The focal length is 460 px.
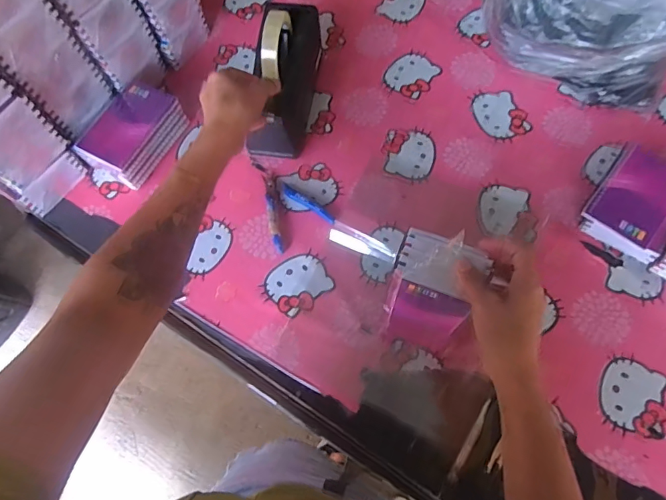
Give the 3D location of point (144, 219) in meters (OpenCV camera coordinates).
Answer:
(-0.172, -0.027, 0.420)

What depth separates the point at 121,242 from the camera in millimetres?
406

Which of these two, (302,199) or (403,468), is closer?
(403,468)

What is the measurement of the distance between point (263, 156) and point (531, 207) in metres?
0.38

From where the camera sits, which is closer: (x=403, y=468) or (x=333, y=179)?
(x=403, y=468)

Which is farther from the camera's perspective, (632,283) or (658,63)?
(658,63)

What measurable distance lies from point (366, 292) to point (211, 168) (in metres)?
0.25

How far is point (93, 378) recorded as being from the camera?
337 mm

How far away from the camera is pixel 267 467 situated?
651mm

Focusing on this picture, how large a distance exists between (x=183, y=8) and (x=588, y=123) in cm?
62.4

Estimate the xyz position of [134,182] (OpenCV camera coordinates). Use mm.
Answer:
(-281, -96, 655)

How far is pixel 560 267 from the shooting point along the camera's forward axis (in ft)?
1.94

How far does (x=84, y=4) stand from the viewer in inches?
22.23

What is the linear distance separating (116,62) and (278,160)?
0.858ft

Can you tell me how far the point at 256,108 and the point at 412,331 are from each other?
320mm

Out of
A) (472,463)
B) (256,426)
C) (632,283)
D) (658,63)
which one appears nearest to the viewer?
(472,463)

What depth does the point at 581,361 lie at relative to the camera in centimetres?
55.0

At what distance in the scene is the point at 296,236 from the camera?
2.037 ft

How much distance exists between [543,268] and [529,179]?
13.2cm

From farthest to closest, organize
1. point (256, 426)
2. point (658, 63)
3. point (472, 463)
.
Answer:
point (256, 426), point (658, 63), point (472, 463)

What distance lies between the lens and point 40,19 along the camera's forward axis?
0.52 meters

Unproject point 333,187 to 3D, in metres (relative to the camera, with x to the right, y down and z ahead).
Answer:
(0.001, -0.089, 0.653)

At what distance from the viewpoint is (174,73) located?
0.75 metres
